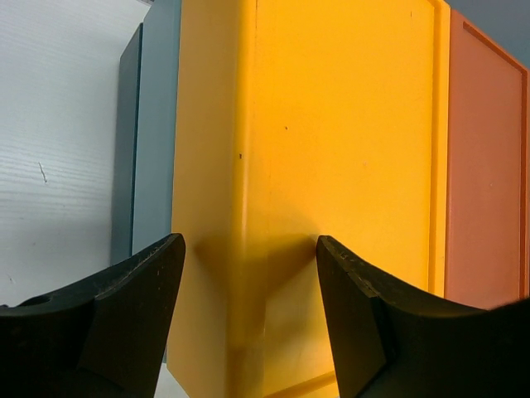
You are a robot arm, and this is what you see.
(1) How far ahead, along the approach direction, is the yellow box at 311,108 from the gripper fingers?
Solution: ~0.045 metres
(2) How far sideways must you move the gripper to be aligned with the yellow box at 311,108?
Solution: right: 0.028 metres
